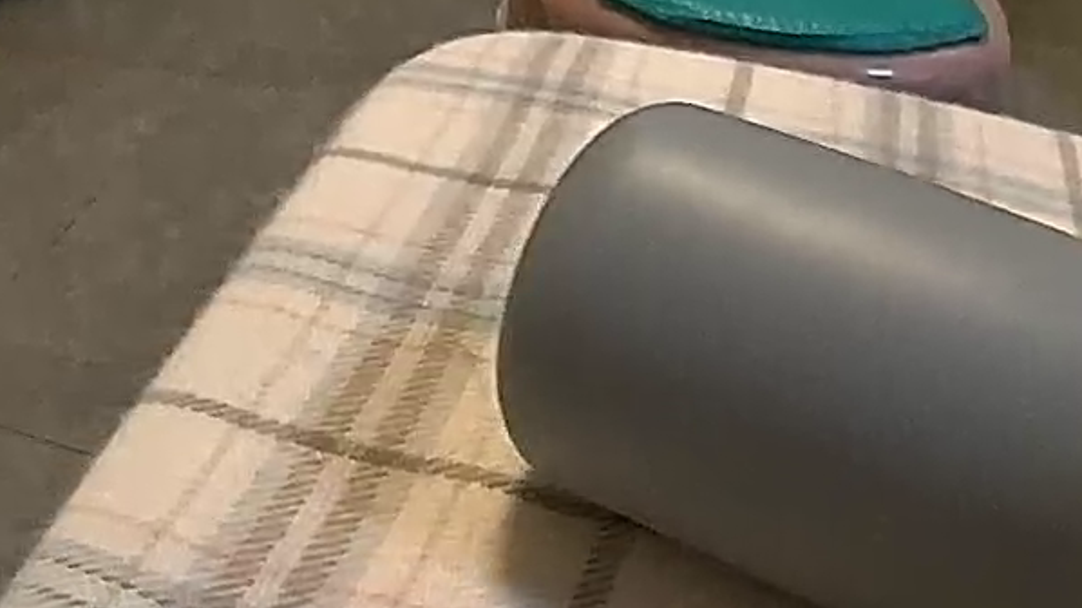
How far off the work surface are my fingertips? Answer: 41 millimetres
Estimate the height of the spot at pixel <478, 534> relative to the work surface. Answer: 0 millimetres
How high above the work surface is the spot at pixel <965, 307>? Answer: 65 millimetres
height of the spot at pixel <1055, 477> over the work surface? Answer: 56 millimetres
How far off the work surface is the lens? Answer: 152 millimetres
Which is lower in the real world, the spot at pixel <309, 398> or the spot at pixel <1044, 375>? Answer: the spot at pixel <309, 398>
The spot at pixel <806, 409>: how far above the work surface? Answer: 52 millimetres
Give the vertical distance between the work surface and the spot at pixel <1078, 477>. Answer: 57 millimetres
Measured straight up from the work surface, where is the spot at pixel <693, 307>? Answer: 57 millimetres
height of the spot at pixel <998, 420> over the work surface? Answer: 59 millimetres
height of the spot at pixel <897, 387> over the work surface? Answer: 58 millimetres
